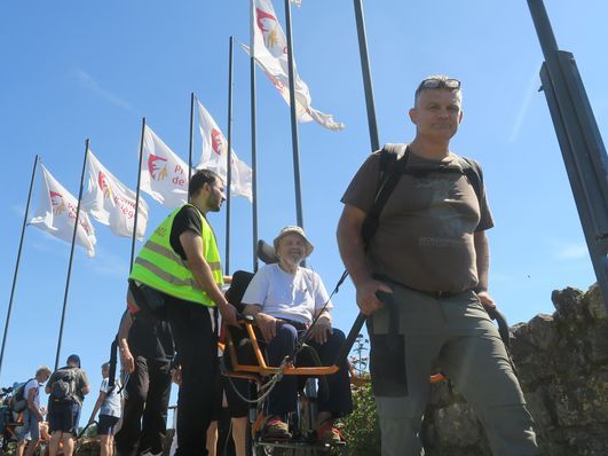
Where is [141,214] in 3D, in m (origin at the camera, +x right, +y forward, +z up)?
(-4.63, 17.94, 0.37)

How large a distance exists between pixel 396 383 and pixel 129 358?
3.32 meters

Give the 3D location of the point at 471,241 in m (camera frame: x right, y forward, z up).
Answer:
(0.66, 2.55, -0.05)

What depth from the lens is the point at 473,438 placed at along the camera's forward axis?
3.14 meters

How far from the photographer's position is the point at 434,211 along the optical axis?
249cm

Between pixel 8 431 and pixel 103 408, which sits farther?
pixel 8 431

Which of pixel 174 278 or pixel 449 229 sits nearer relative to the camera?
pixel 449 229

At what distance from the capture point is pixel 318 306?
4.68 metres

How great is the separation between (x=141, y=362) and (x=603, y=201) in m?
3.72

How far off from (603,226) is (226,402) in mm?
3828

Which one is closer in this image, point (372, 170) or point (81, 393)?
point (372, 170)

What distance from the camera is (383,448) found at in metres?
2.24

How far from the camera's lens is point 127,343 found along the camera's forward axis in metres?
5.19

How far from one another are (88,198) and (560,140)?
16789mm

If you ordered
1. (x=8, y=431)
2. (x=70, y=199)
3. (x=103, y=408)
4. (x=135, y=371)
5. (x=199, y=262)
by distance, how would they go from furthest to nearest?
(x=70, y=199), (x=8, y=431), (x=103, y=408), (x=135, y=371), (x=199, y=262)

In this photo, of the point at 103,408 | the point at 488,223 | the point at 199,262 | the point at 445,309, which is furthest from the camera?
the point at 103,408

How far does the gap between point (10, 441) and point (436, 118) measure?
10.7 m

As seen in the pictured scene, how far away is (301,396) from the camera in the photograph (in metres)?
4.01

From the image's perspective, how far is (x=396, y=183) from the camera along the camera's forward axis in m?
2.52

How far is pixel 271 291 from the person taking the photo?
14.7 feet

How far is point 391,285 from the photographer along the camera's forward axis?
2.42 m

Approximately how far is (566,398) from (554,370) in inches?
5.4

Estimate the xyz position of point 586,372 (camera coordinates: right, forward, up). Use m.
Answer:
(1.23, 2.82, -0.63)
